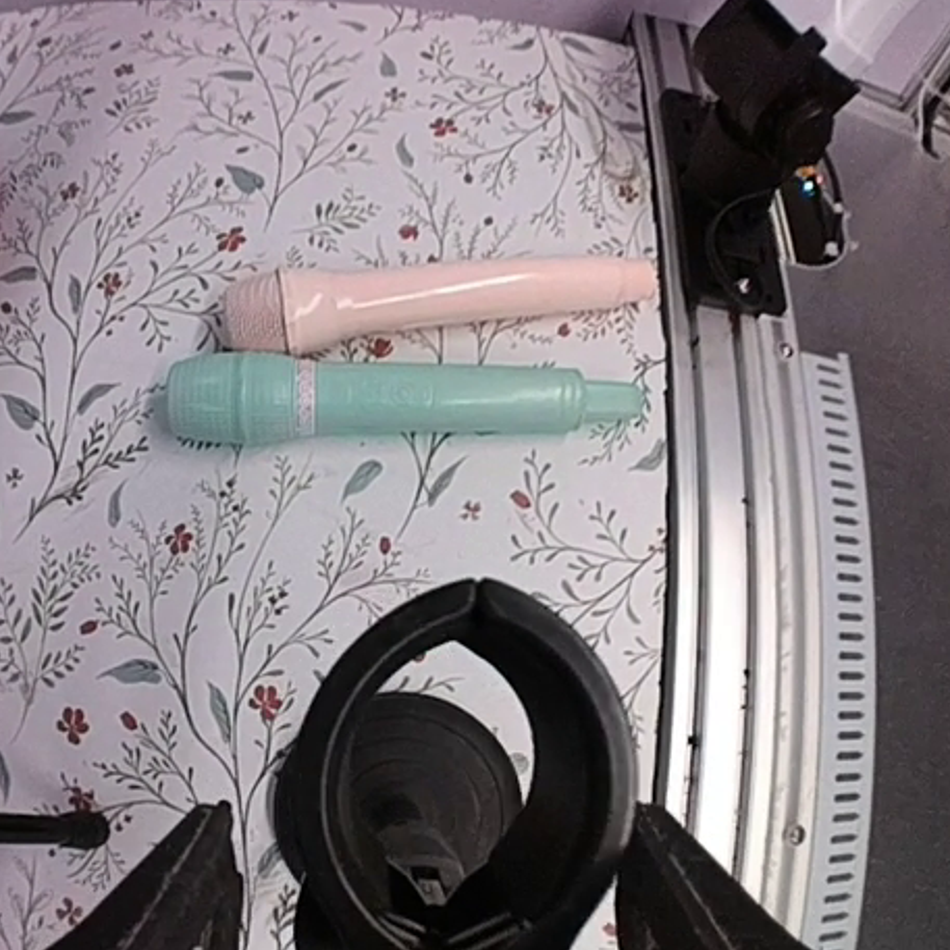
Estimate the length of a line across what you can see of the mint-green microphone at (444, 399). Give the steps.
Real size ≈ 23.1 cm
Edge pixels: (167, 399), (643, 399)
Apparent size = 643 - 167 = 476 px
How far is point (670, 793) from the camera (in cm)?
30.3
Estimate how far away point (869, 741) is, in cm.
31.5
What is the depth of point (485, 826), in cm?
28.3
